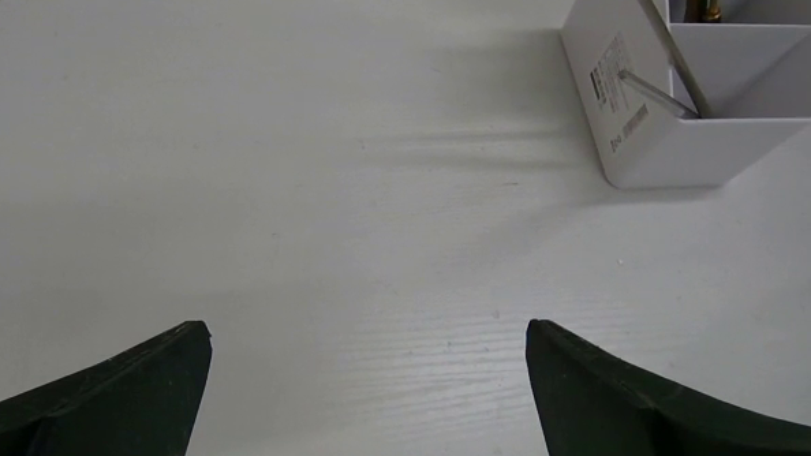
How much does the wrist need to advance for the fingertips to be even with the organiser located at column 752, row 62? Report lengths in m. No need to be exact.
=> Estimated 0.21m.
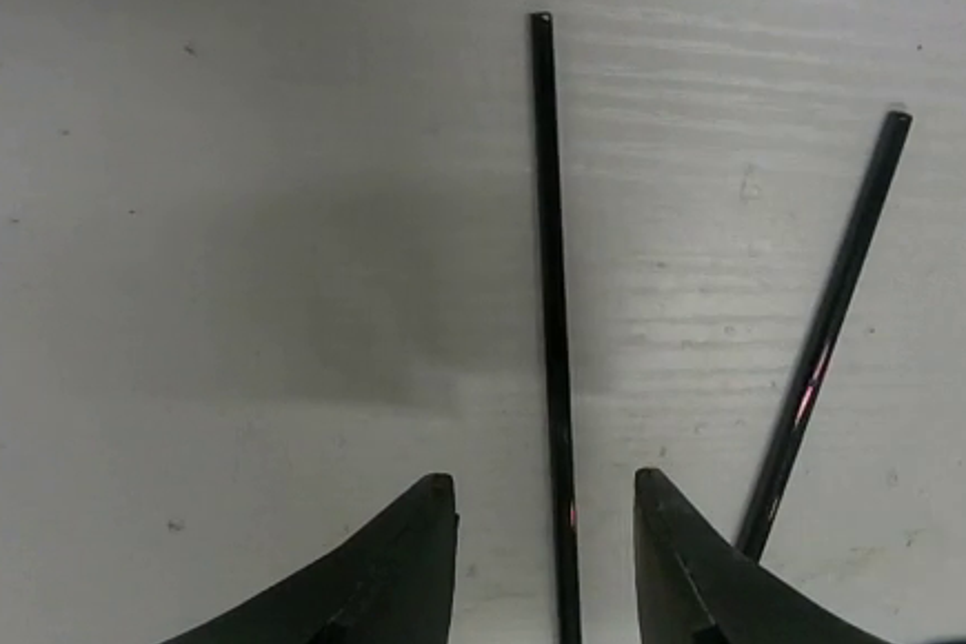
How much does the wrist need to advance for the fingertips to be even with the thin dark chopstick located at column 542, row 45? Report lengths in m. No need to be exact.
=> Estimated 0.04m.
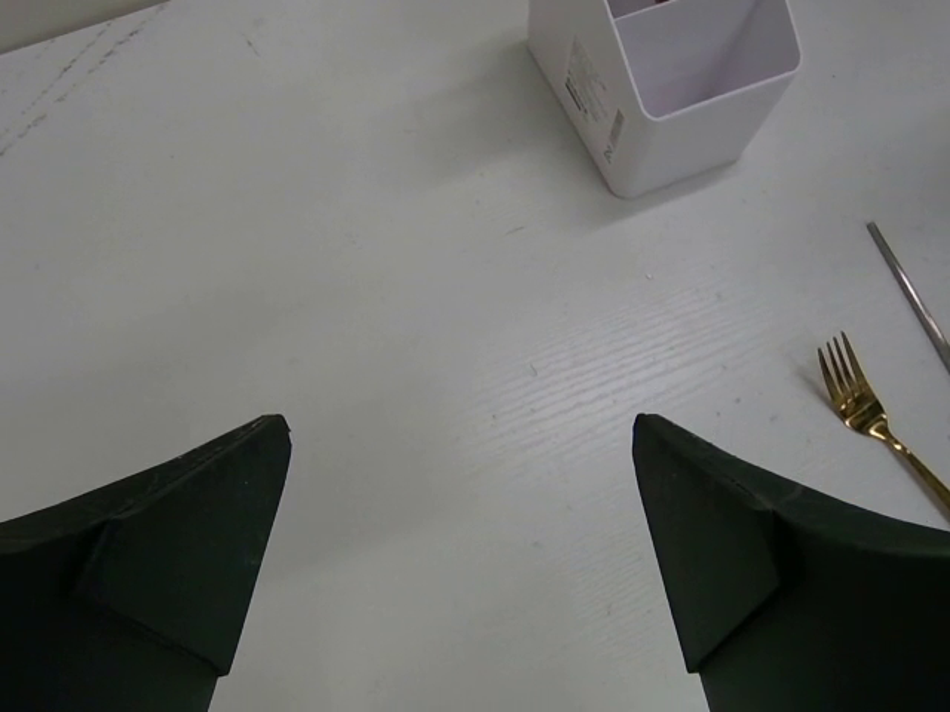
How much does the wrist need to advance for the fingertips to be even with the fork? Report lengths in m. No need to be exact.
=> Estimated 0.10m.
